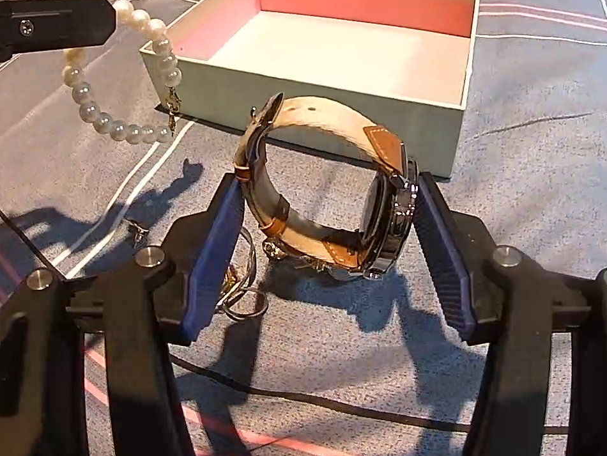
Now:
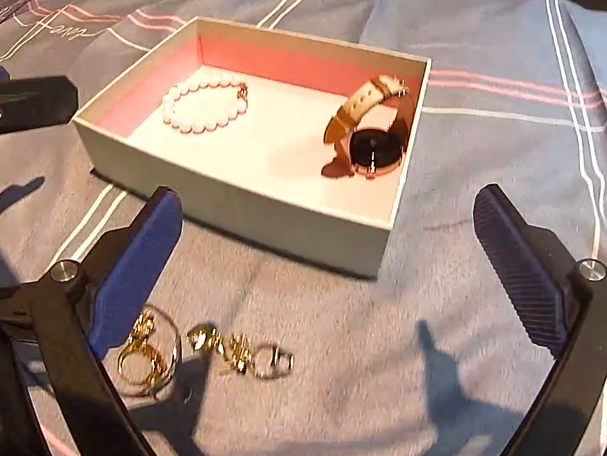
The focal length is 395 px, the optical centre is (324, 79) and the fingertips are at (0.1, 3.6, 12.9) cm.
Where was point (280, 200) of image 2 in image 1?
[352, 91]
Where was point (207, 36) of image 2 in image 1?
out of view
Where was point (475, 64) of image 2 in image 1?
out of view
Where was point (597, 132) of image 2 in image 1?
out of view
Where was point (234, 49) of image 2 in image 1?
out of view
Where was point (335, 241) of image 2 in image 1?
[410, 135]
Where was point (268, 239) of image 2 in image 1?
[341, 147]
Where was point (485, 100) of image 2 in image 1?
[534, 27]
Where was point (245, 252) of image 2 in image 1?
[318, 163]
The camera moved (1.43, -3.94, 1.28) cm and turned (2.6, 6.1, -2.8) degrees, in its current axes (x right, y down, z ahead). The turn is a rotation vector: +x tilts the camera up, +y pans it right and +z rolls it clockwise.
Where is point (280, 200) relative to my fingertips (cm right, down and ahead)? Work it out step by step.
Match in image 1: (352, 91)
Lens distortion: small
Without the rotation = (352, 91) rotated by (-2.6, -6.1, 2.8) degrees = (309, 109)
Disparity in y = 109 - 200 = -91 px
Pixels from centre = 109 - 79 = 30 px
Depth = (focal length * move down - pixels from centre * move ahead) / disparity = (395 * (-3.94) - 30 * 1.28) / (-91) = (-1556.3 - 38.4) / (-91) = -1594.7 / (-91) = 17.5 cm
Right of the camera: about -2.0 cm
Down from the camera: about 5.6 cm
Offset = (right, down, depth) - fingertips = (-2.0, 5.6, 17.5) - (0.1, 3.6, 12.9) = (-2.1, 2.0, 4.6) cm
Between the fingers? no
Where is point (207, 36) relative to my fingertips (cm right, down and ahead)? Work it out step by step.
Match in image 1: out of view, so can't triangulate
Depth: about 32.6 cm
Right of the camera: about -10.0 cm
Down from the camera: about -3.7 cm
Offset = (right, down, depth) - fingertips = (-10.0, -3.7, 32.6) - (0.1, 3.6, 12.9) = (-10.1, -7.3, 19.7) cm
Between the fingers? no
